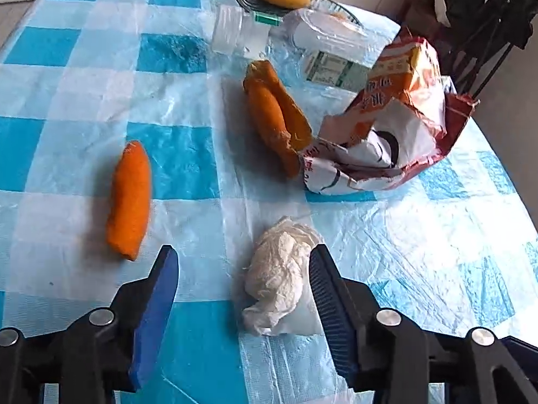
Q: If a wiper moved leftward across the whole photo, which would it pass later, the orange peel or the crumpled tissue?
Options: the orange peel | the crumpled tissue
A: the orange peel
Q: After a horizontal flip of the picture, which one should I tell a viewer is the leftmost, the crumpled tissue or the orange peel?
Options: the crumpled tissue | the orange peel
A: the crumpled tissue
